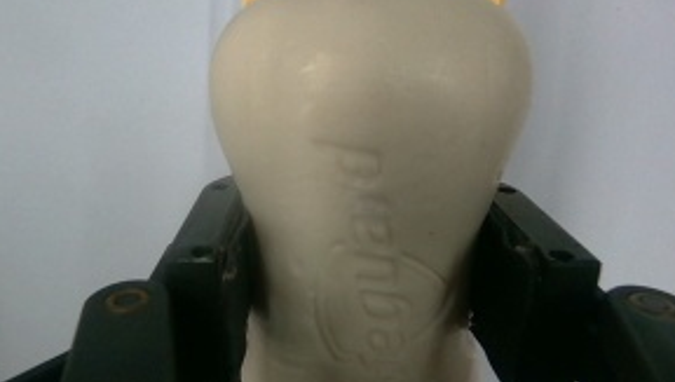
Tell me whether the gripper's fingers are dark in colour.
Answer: Yes, they are dark.
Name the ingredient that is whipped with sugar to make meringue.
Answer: Egg whites
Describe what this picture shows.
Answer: A smooth beige object with raised lettering sits between two dark gripper fingers against a pale, plain background.
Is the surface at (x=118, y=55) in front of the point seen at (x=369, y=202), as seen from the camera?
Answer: no
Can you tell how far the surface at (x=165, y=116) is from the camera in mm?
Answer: 205mm
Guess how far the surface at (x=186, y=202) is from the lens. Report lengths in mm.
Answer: 210mm
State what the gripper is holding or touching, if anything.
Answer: It is holding a smooth, beige, rounded object with raised lettering on it.
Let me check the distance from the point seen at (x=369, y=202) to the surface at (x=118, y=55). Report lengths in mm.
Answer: 170mm
